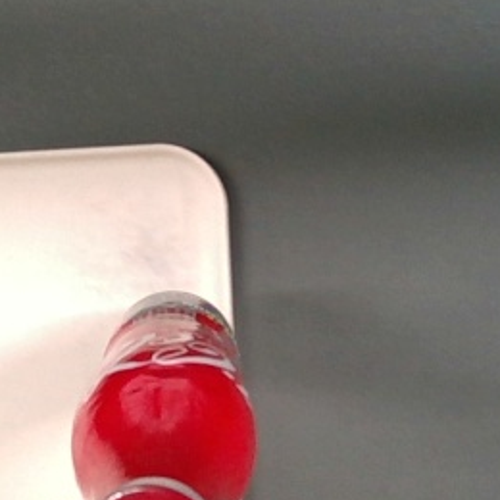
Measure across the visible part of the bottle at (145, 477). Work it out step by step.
True size ≈ 4.3 cm
Opposite edges: (77, 477), (250, 477)
Size in pixels = 250 - 77 = 173 px
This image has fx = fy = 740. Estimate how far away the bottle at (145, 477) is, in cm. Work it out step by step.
Distance from the camera = focal length * true size / size in pixels = 740 * 4.3 / 173 = 18.4 cm
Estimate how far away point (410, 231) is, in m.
0.403
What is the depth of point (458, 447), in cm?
41.7
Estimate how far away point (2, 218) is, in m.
0.402
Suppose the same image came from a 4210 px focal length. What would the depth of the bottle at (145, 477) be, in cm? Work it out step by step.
Distance from the camera = focal length * true size / size in pixels = 4210 * 4.3 / 173 = 104.6 cm
